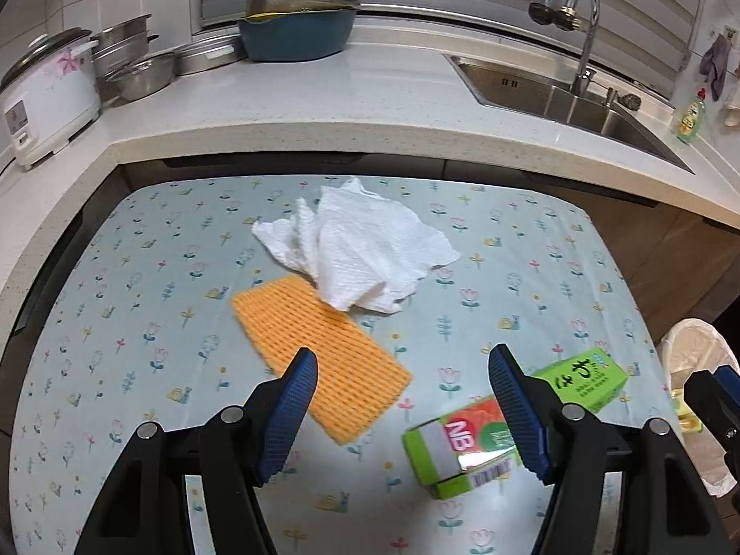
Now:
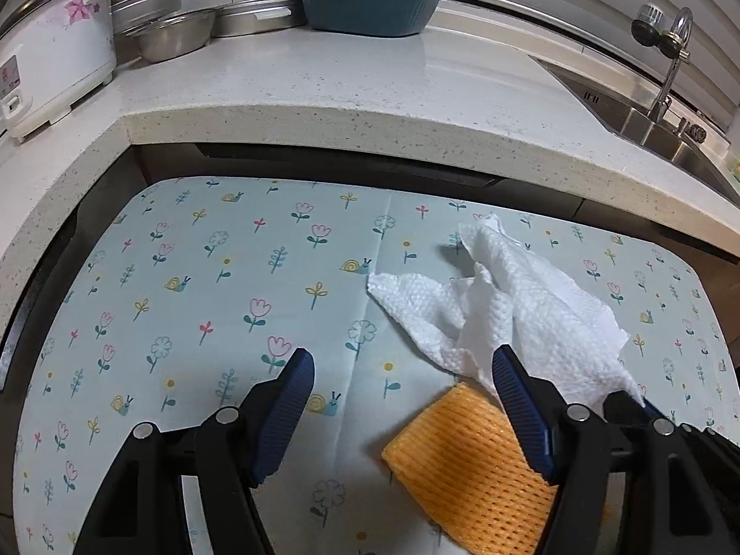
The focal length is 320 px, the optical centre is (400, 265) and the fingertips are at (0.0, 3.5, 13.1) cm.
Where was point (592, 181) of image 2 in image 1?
[438, 143]
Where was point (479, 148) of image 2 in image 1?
[338, 135]
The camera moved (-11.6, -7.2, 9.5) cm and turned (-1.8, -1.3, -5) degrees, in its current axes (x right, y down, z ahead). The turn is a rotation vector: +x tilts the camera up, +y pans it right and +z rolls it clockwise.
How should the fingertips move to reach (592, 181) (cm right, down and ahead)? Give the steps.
Same point in image 1: (438, 143)
Lens distortion: too large to triangulate
Depth: about 25.7 cm
Right of the camera: about 18.2 cm
Down from the camera: about -8.0 cm
From the fingertips = (right, down, depth) - fingertips = (18.2, -8.0, 25.7) - (0.0, 3.5, 13.1) = (18.2, -11.5, 12.6) cm
Would the fingertips close on that exact spot? no
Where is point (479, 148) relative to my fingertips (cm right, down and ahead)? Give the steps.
Same point in image 1: (338, 135)
Lens distortion: too large to triangulate
Depth: about 24.7 cm
Right of the camera: about 6.5 cm
Down from the camera: about -9.7 cm
From the fingertips = (right, down, depth) - fingertips = (6.5, -9.7, 24.7) - (0.0, 3.5, 13.1) = (6.5, -13.2, 11.6) cm
Would the fingertips close on that exact spot? no
